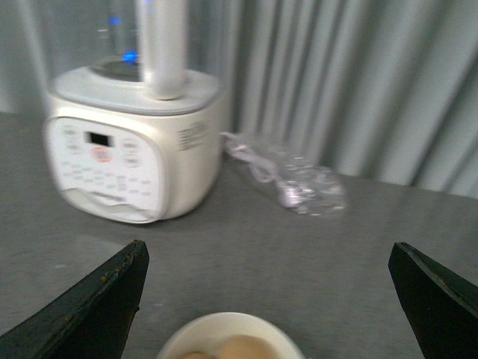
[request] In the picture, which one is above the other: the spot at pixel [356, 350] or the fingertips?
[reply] The fingertips appear above the spot at pixel [356, 350] in the picture.
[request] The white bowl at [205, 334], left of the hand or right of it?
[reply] The white bowl at [205, 334] lies to the gripper's left.
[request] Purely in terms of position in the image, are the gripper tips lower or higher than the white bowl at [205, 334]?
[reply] In the image, the gripper tips appear higher than the white bowl at [205, 334].
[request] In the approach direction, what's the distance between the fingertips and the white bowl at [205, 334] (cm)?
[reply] The forward distance from the fingertips along the approach axis to the white bowl at [205, 334] is 7.8 cm.
